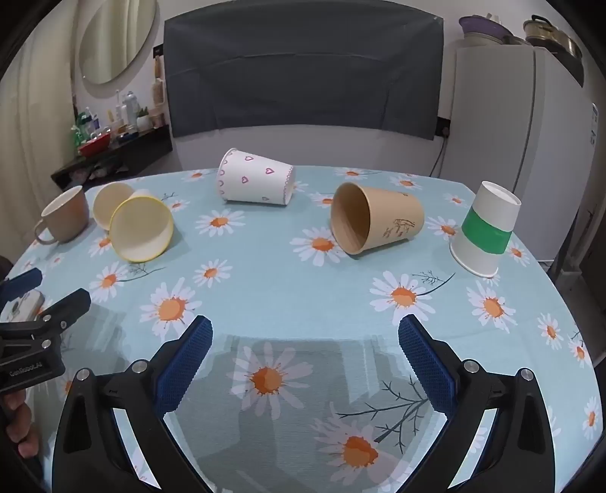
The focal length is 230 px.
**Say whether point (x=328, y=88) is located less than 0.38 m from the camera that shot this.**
nope

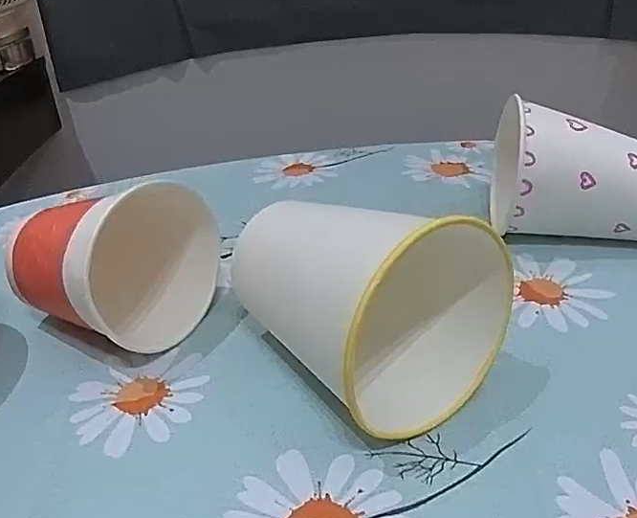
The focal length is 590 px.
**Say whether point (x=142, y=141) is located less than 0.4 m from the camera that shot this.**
nope

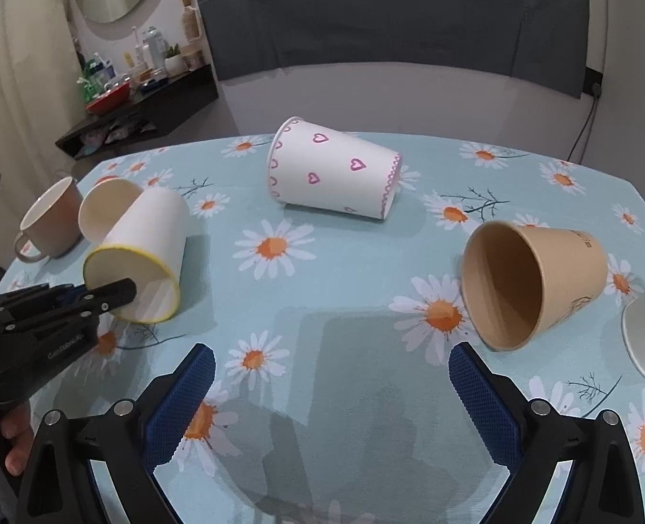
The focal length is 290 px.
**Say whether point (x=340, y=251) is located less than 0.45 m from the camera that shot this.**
yep

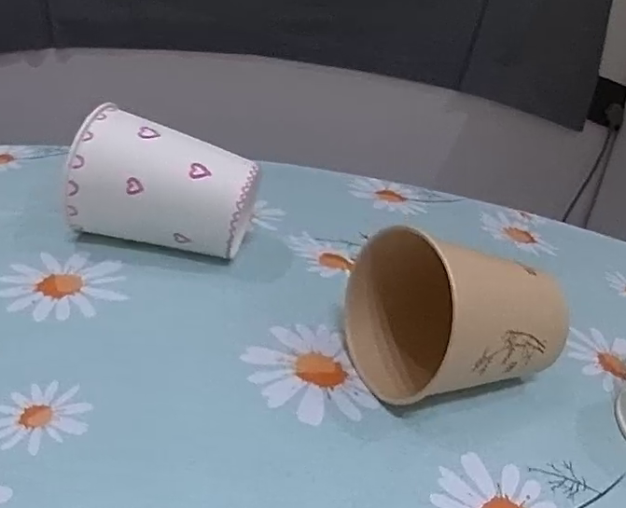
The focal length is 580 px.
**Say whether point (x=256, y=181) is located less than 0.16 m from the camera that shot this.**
nope

